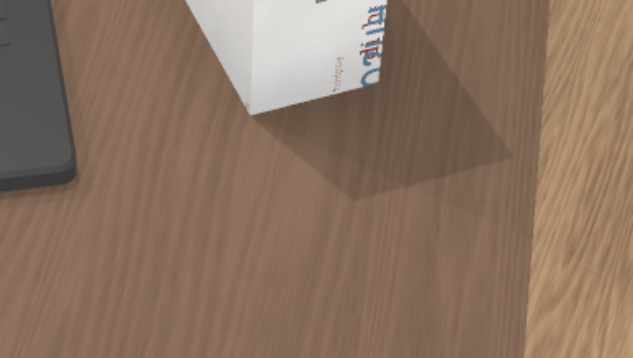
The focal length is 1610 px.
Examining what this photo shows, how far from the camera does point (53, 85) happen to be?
72.0 cm

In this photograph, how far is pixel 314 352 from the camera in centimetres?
63.6

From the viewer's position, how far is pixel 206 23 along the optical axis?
75.9cm

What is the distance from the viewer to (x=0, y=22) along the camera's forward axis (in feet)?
2.458

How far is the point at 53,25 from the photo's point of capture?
2.465 ft
